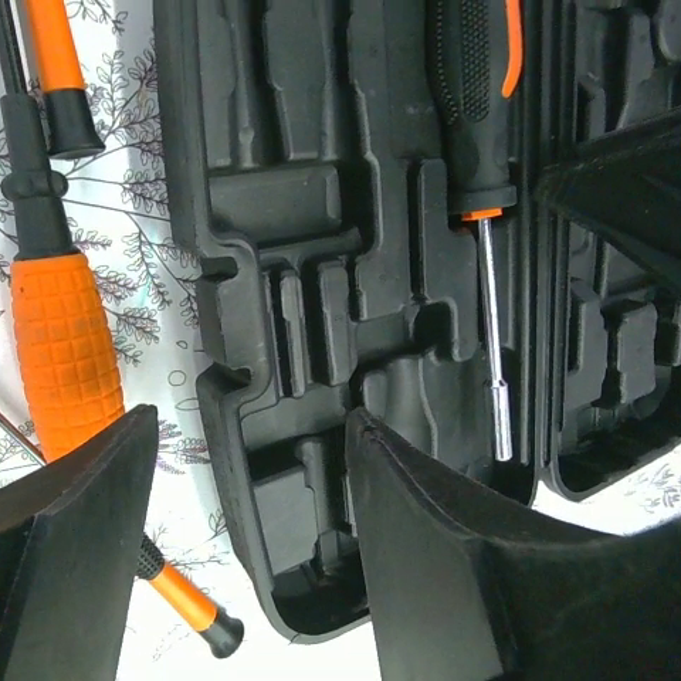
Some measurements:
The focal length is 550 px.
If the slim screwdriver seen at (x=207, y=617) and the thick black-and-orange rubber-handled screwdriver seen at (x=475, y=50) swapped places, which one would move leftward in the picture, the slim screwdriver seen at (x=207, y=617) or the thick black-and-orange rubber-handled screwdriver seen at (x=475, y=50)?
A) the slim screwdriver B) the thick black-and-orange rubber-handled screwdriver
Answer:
B
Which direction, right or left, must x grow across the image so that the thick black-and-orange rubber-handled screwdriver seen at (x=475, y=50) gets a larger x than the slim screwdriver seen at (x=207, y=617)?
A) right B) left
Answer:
A
